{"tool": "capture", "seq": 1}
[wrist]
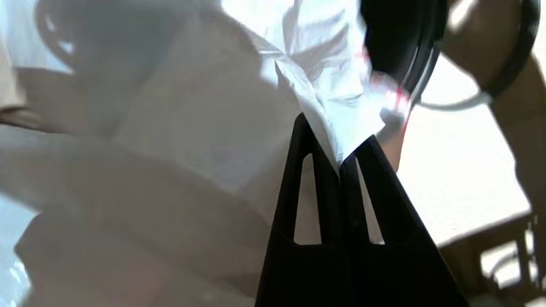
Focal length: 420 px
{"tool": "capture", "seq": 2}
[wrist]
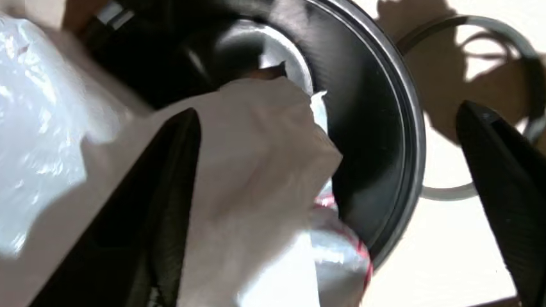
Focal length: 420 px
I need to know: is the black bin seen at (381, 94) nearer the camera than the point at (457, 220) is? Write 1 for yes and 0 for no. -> 1
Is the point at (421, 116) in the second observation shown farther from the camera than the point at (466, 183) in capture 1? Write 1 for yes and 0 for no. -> 0
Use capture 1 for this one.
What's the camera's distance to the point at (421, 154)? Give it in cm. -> 60.7 cm
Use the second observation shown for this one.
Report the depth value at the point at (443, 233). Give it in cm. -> 61.9 cm
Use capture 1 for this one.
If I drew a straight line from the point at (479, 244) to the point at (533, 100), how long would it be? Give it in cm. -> 24.0 cm
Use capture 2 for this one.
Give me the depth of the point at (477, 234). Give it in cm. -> 62.4 cm
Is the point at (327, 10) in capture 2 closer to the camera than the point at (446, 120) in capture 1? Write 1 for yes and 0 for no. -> 1
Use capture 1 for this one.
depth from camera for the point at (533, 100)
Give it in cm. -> 61.1 cm
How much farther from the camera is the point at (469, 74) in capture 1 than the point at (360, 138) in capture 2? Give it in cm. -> 23.7 cm
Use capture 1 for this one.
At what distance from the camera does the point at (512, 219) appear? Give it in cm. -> 66.2 cm
